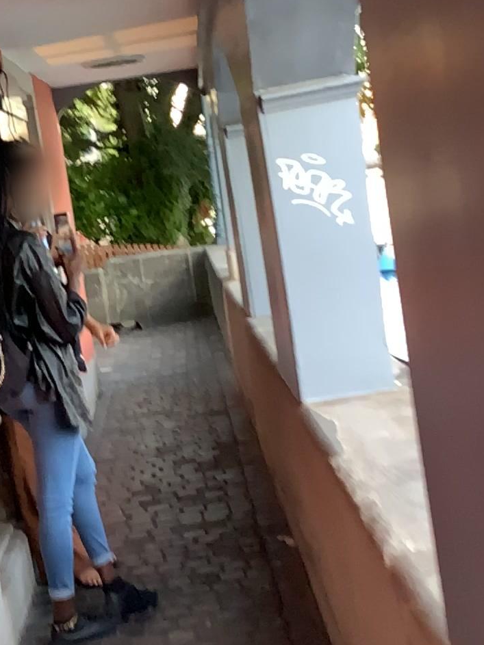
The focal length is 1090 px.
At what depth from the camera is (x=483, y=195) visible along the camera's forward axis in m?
1.04

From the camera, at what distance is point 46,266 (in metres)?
3.40

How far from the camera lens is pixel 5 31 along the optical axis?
4.62m

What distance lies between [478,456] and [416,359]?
0.21 metres

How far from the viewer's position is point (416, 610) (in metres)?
1.89

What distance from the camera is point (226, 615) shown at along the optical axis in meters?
3.63

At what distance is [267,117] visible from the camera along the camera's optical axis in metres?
3.15

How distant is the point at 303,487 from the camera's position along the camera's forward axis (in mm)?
3483

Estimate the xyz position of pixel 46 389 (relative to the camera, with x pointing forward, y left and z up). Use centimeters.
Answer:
(329, 59, -21)

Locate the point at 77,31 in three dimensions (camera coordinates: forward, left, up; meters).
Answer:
(4.94, 0.75, 1.32)

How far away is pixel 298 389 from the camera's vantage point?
11.3ft

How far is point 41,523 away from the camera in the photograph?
341 cm

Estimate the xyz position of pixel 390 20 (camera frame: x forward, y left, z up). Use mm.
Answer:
(1278, -171, 349)
